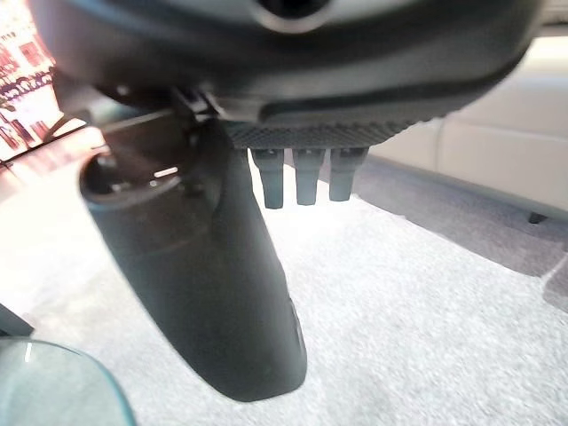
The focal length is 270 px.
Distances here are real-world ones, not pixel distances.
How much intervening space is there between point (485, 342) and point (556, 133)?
0.35 meters

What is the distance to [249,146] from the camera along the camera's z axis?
3.11 inches

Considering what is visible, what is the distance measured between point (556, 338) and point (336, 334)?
13.24 inches

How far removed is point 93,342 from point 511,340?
2.941 feet

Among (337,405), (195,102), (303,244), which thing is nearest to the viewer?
(195,102)

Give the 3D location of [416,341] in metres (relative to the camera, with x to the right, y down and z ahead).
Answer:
(0.230, 0.206, 0.460)

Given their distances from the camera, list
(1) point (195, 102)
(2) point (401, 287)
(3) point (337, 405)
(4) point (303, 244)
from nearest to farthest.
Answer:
(1) point (195, 102), (3) point (337, 405), (2) point (401, 287), (4) point (303, 244)

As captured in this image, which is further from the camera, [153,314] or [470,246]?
[470,246]

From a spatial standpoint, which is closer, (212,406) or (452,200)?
(212,406)

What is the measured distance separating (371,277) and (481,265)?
211mm

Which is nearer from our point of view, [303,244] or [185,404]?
[185,404]

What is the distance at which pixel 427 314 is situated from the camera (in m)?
0.49

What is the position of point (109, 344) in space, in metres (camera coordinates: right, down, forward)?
(-0.430, 0.306, 0.664)

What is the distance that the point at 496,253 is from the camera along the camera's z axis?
1.780ft

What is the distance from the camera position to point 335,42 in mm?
44

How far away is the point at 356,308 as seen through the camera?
21.32 inches

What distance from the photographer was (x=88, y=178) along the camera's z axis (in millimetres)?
54

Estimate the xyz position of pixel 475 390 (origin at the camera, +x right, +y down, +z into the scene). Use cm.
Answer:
(27.8, 24.4, 38.2)

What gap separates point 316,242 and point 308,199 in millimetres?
581

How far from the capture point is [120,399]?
17.6cm

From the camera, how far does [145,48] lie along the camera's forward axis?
44 millimetres

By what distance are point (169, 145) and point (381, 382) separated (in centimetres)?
49.8

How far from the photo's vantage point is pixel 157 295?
2.29 inches
